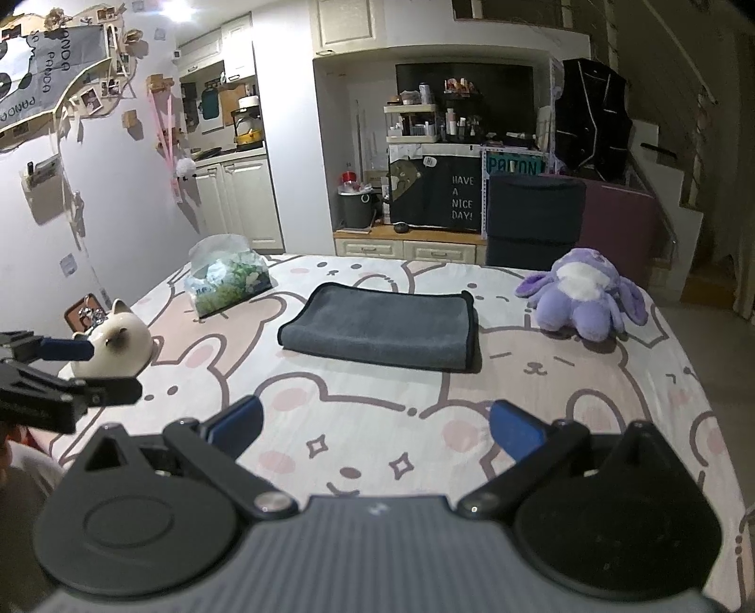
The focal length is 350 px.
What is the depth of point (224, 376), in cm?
50.0
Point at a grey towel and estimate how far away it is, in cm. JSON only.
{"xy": [357, 324], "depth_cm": 57.2}
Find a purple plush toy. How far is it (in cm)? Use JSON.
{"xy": [583, 286], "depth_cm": 51.1}
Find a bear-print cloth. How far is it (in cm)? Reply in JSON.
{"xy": [347, 428], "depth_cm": 41.0}
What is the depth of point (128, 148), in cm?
85.9
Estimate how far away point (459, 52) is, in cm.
165.3
